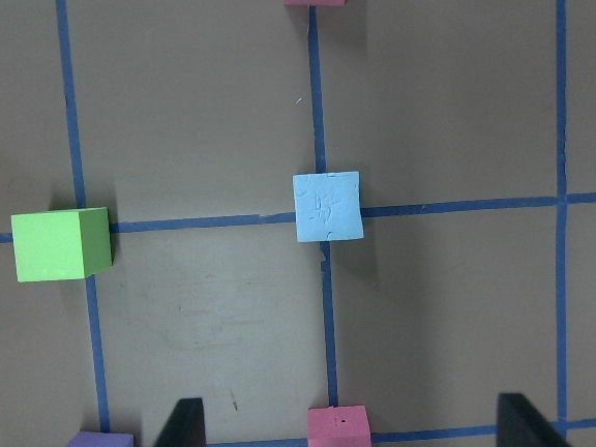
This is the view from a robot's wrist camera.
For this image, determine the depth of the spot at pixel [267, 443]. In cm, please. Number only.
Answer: 50.0
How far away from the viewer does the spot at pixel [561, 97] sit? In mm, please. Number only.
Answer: 468
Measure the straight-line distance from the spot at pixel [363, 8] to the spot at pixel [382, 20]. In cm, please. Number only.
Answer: 2.1
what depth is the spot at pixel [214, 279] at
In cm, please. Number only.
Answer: 48.8
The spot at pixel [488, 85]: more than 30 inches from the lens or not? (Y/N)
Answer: N.
